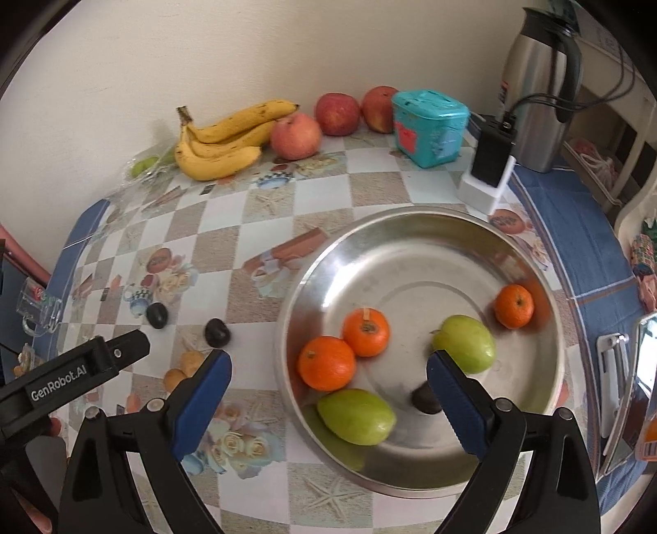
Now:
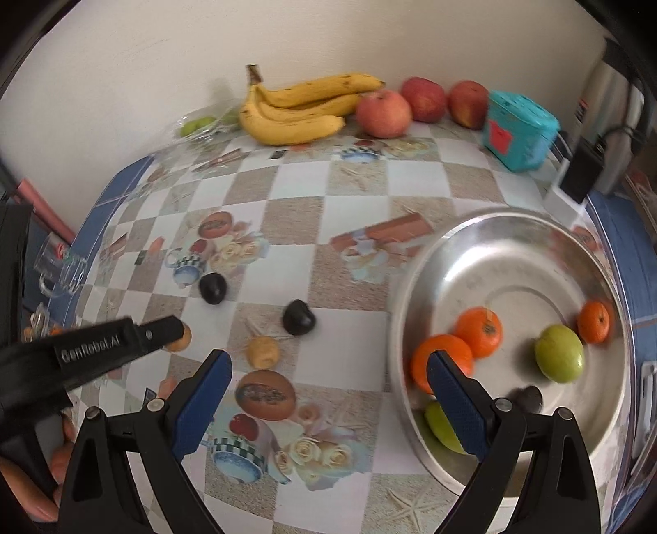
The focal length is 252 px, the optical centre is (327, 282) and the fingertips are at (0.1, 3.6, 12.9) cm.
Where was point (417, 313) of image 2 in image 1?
[305, 320]
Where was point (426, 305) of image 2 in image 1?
[315, 312]
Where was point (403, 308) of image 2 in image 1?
[287, 317]
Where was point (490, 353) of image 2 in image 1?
[379, 350]
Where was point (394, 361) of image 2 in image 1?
[280, 365]
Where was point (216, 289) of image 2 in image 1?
[159, 316]
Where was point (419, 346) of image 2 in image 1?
[303, 349]
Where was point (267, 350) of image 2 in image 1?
[193, 361]
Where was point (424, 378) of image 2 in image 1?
[309, 377]
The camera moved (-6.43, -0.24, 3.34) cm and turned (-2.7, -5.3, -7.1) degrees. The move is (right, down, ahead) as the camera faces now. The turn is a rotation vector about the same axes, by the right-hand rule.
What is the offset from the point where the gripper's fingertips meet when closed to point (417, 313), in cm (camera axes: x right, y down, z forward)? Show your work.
Match in image 1: (305, 320)
Lens distortion: small
Corrected for the turn = (305, 320) rotated by (2.7, 5.3, 7.1) degrees = (325, 306)
Disparity in x = 325 - 417 = -92 px
Pixels from centre = 325 - 327 = -2 px
Depth = (focal length × move right - pixels from centre × move ahead) / disparity = (252 × (-6.43) - (-2) × 3.34) / (-92) = (-1620.36 - (-6.68)) / (-92) = -1613.68 / (-92) = 17.5 cm
Right of the camera ≈ 6.6 cm
Down from the camera ≈ 2.2 cm
From the fingertips = (right, down, depth) - fingertips = (6.6, 2.2, 17.5) - (0.1, 3.6, 12.9) = (6.5, -1.4, 4.6) cm
Between the fingers? no
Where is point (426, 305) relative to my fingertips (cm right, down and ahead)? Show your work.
Match in image 1: (315, 312)
Lens distortion: small
Corrected for the turn = (315, 312) rotated by (2.7, 5.3, 7.1) degrees = (335, 300)
Disparity in x = 335 - 426 = -91 px
Pixels from centre = 335 - 327 = 8 px
Depth = (focal length × move right - pixels from centre × move ahead) / disparity = (252 × (-6.43) - 8 × 3.34) / (-91) = (-1620.36 - 26.72) / (-91) = -1647.08 / (-91) = 18.1 cm
Right of the camera ≈ 7.6 cm
Down from the camera ≈ 1.8 cm
From the fingertips = (right, down, depth) - fingertips = (7.6, 1.8, 18.1) - (0.1, 3.6, 12.9) = (7.5, -1.8, 5.2) cm
Between the fingers? no
